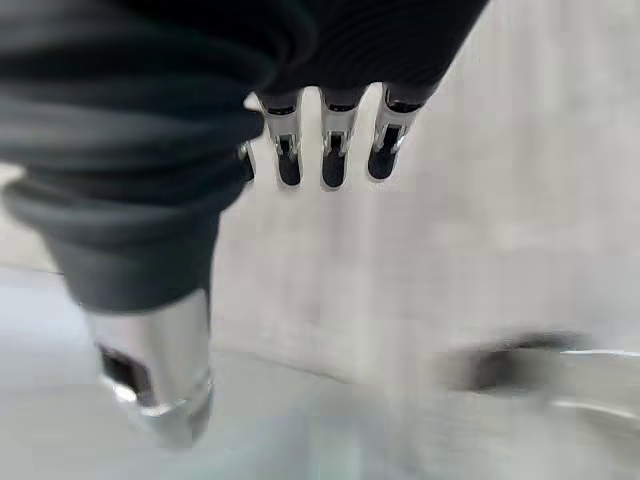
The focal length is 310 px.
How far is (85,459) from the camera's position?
214mm

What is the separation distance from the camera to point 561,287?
514mm

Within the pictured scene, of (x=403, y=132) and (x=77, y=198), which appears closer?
(x=77, y=198)

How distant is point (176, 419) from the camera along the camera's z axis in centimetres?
12.9

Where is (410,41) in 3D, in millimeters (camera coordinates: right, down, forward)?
(23, -47, 70)

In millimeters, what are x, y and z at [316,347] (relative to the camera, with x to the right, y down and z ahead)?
(24, 193, 656)

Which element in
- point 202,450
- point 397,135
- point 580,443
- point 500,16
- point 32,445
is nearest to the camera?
point 397,135

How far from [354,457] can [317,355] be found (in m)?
0.190

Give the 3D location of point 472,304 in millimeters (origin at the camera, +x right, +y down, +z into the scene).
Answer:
(295, 88, 559)

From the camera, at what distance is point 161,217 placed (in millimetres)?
60

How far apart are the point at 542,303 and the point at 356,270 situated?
1.036 ft

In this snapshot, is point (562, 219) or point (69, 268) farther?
point (562, 219)

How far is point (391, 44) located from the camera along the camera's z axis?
0.069 m

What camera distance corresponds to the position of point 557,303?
1.682 feet

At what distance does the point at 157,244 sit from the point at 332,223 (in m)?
0.647

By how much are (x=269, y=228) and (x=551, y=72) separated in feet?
2.081

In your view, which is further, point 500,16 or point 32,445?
point 500,16

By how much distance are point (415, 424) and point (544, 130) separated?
22.47 inches

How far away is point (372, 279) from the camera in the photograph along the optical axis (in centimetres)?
63.7

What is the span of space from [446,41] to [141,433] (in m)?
0.320

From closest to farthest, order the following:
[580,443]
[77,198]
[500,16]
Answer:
[77,198], [580,443], [500,16]

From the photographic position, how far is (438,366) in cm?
56.1

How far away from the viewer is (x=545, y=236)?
1.760ft
